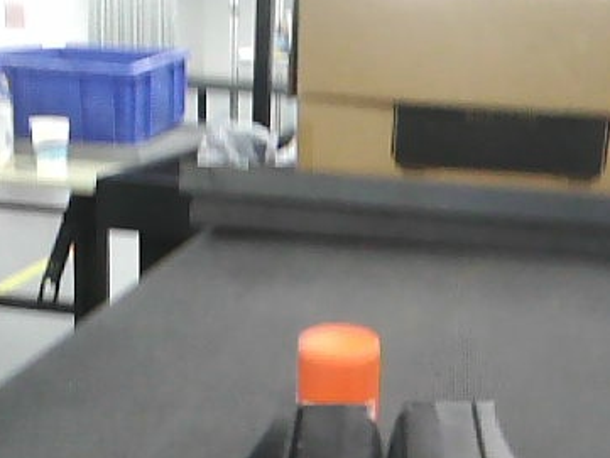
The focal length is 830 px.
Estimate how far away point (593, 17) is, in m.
0.91
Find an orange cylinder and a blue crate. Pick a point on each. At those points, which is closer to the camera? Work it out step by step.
Orange cylinder: pixel (340, 354), depth: about 43.9 cm
Blue crate: pixel (122, 95), depth: about 160.2 cm
Depths: 43.9 < 160.2
Closer to the camera: orange cylinder
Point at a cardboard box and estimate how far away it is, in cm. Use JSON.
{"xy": [519, 88], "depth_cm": 93.2}
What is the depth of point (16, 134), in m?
1.64
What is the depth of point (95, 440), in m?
0.51
